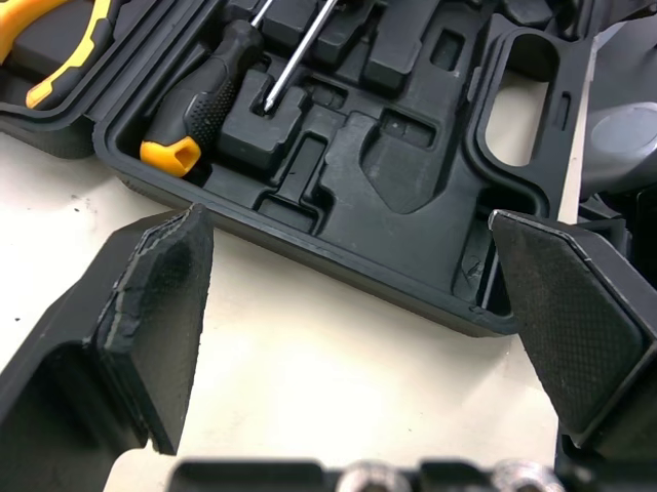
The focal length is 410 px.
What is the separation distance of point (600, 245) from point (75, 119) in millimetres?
171

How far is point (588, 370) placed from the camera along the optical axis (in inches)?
2.57

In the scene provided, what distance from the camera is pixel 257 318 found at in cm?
17.4

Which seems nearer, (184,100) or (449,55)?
(184,100)

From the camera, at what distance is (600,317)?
0.062 meters

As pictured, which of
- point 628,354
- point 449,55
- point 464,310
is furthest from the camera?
point 449,55

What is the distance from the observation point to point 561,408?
73 mm

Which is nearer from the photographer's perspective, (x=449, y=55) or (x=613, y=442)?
(x=613, y=442)

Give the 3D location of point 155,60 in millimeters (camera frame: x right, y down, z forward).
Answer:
(-68, -73, 157)

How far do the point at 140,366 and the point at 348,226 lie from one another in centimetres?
11.9

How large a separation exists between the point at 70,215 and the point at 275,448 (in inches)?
5.26

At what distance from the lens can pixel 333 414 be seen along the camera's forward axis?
6.34 inches

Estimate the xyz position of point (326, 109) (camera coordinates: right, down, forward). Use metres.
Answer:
(-0.001, -0.065, 0.190)

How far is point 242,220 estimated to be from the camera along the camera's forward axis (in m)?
0.151

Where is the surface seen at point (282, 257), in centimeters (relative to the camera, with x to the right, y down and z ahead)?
(-2.1, 0.5, 18.7)

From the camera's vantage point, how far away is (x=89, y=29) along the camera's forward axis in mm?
163

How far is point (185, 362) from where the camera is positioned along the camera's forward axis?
0.074 metres

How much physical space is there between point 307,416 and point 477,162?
130 millimetres

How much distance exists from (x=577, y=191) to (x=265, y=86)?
0.538 ft

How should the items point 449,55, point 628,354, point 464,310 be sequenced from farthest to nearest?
point 449,55, point 464,310, point 628,354

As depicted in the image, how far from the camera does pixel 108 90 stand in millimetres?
158

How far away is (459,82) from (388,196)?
0.079 m

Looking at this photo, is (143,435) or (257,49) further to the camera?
(257,49)
